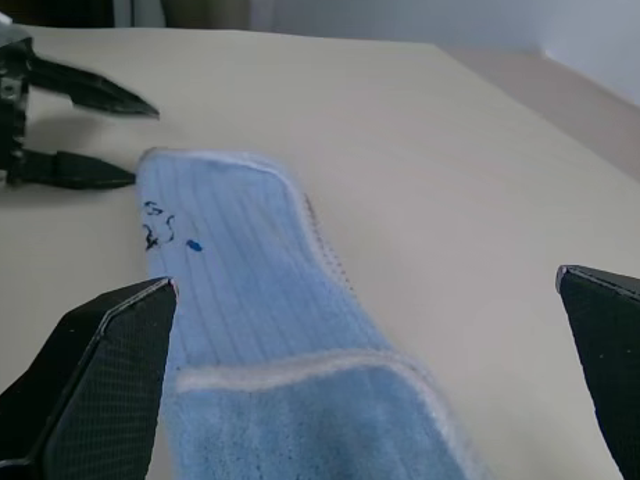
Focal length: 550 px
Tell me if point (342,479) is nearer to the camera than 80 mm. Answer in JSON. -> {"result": false}
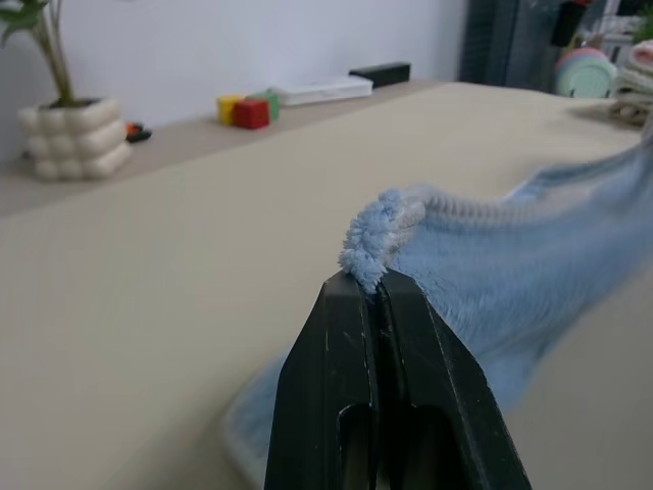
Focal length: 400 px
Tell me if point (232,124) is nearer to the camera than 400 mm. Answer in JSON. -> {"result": false}
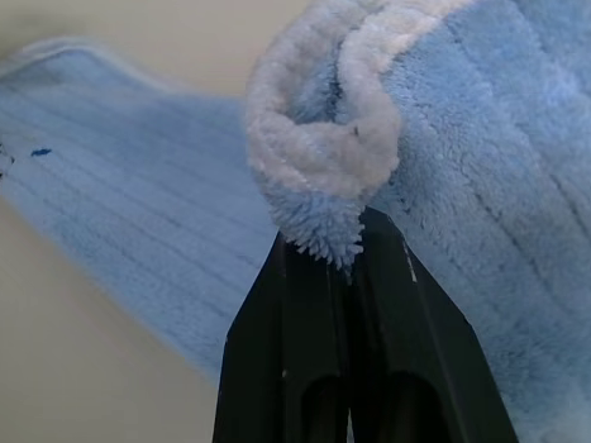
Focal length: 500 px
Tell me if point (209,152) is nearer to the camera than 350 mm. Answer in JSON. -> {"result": true}
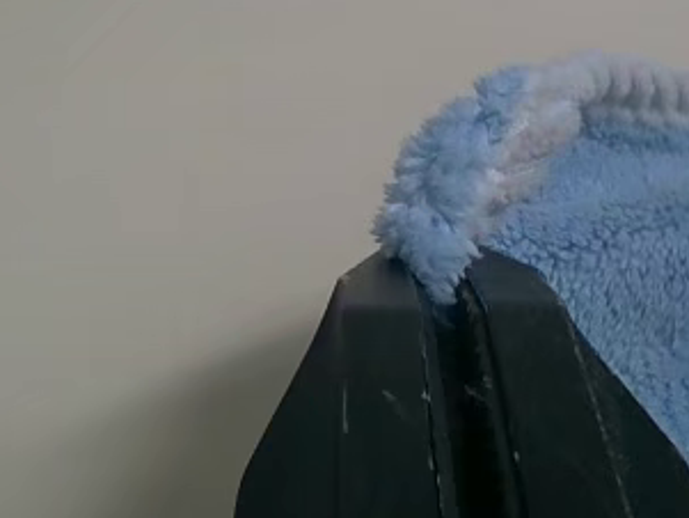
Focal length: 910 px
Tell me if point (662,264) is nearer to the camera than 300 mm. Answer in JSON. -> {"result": true}
